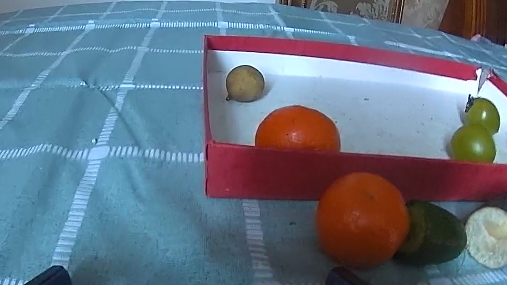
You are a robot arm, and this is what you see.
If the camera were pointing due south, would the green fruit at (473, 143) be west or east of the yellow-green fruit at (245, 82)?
West
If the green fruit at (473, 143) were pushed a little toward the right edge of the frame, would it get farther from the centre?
Yes
